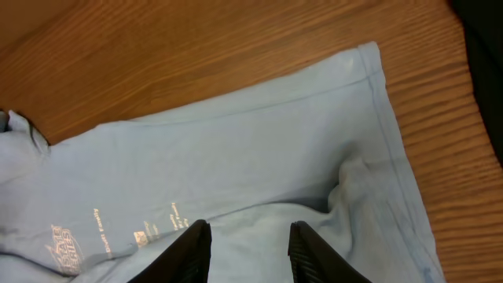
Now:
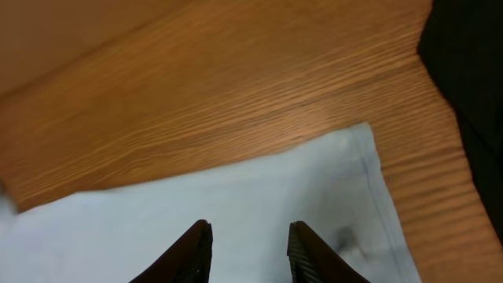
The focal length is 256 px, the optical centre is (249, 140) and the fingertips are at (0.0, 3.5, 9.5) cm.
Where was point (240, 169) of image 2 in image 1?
[255, 93]
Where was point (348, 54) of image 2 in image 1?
out of view
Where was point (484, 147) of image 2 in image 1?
[488, 60]
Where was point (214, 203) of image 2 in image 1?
[232, 128]
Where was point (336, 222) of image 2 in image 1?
[341, 138]
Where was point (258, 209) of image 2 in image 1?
[272, 130]
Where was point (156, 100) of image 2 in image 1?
[171, 32]
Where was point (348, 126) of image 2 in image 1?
[356, 46]
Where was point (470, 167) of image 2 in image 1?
[472, 81]
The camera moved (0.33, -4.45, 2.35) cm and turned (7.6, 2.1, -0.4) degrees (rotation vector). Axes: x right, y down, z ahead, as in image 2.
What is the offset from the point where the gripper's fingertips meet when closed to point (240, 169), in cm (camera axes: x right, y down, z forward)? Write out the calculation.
Match in image 1: (255, 93)
Lens distortion: small
With the camera's turn undone = (255, 93) rotated by (-7.6, -2.1, 0.4) degrees = (246, 127)
Parallax in y = 127 − 169 = -42 px
Pixels from centre = 127 − 140 = -13 px
Depth = (focal length × move down − pixels from centre × move ahead) / parallax = (256 × (-4.45) − (-13) × 2.35) / (-42) = (-1139.2 − (-30.55)) / (-42) = -1108.65 / (-42) = 26.4 cm
Right of the camera = (x − centre x) × depth / focal length = (240 − 249) × 26.4 / 256 = -0.9 cm
Down from the camera = (y − centre y) × depth / focal length = (169 − 140) × 26.4 / 256 = 3.0 cm
From the fingertips = (right, down, depth) − fingertips = (-0.9, 3.0, 26.4) − (0.0, 3.5, 9.5) = (-0.9, -0.5, 16.9) cm
Between the fingers? no
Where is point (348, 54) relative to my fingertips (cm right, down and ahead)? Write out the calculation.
Match in image 1: out of view, so can't triangulate
Estimated depth ≈ 25.5 cm
Right of the camera = (x − centre x) × depth / focal length = (348 − 249) × 25.5 / 256 = 9.9 cm
Down from the camera = (y − centre y) × depth / focal length = (54 − 140) × 25.5 / 256 = -8.6 cm
From the fingertips = (right, down, depth) − fingertips = (9.9, -8.6, 25.5) − (0.0, 3.5, 9.5) = (9.9, -12.1, 16.0) cm
Between the fingers? no
